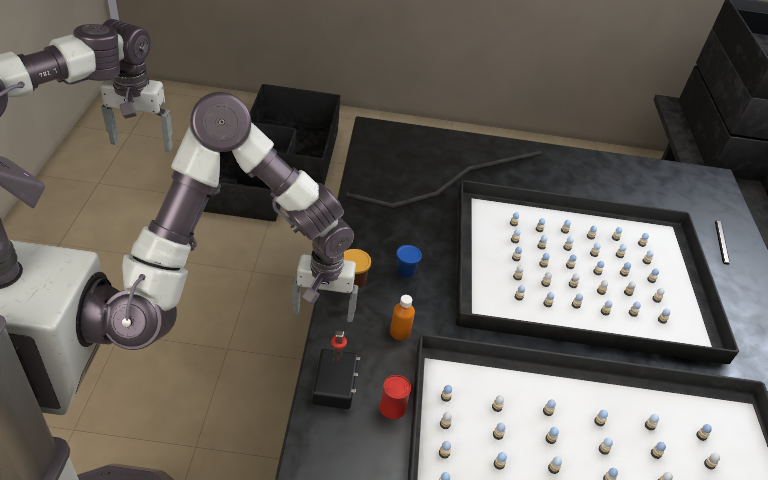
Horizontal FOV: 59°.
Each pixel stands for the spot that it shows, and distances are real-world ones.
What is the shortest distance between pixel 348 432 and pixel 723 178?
1657 mm

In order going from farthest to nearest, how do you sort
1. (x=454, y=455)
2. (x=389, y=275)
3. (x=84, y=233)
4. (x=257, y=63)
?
(x=257, y=63) → (x=84, y=233) → (x=389, y=275) → (x=454, y=455)

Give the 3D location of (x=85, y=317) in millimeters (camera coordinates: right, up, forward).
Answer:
(-485, -126, 1106)

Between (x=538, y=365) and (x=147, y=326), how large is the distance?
97.2cm

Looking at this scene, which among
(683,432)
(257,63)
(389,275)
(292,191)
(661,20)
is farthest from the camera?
(257,63)

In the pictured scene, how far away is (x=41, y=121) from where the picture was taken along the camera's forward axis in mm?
3055

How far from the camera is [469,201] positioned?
2.118 meters

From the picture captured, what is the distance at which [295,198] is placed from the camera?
117.2cm

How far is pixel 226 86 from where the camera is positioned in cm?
374.2

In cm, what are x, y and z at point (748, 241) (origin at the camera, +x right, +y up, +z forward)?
(114.2, -0.5, 213.5)

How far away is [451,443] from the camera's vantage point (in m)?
1.499

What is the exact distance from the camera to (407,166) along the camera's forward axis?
2.227m

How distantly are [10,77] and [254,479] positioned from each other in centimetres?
148.1

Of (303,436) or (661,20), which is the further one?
(661,20)

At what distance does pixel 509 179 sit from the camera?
2235mm

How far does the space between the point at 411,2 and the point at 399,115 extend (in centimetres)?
63.7

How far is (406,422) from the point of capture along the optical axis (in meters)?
1.538

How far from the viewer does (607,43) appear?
337.3 cm

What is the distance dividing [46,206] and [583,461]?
2462 mm

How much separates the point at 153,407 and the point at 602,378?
57.97 inches

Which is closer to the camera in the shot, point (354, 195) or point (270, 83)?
point (354, 195)

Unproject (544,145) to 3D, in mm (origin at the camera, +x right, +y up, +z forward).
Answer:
(565, 333, 2400)
